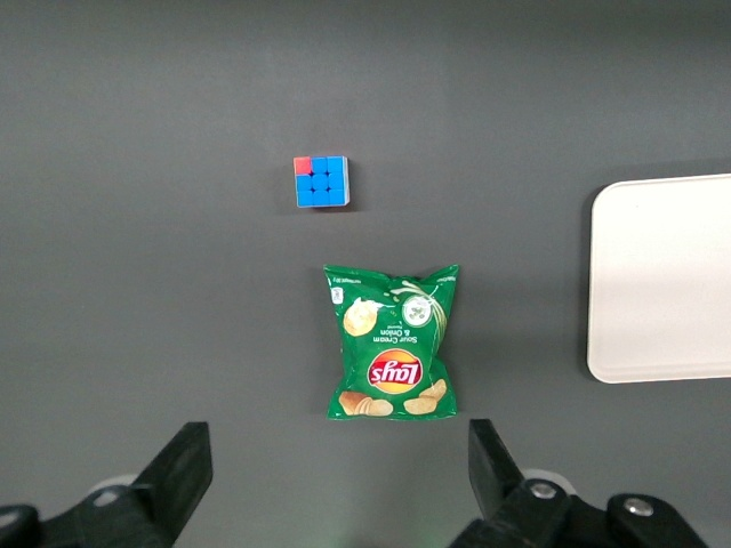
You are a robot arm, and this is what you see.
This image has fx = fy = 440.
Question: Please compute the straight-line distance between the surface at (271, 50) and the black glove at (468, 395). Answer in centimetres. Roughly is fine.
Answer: No black glove in this image

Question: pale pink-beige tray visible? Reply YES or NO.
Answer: YES

